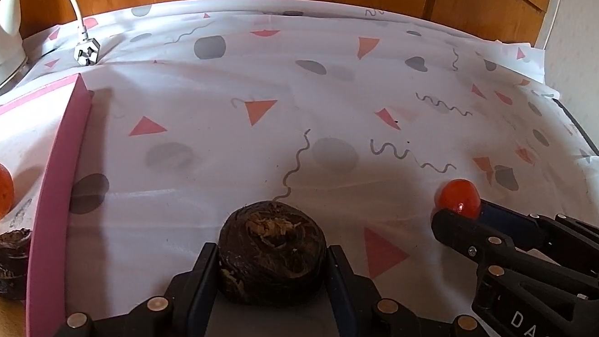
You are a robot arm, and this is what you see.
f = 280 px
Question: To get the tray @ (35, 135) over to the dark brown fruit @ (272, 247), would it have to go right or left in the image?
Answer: right

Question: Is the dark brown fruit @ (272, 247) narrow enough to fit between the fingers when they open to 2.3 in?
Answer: yes

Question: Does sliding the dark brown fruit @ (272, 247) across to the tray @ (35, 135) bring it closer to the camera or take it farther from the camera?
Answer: farther

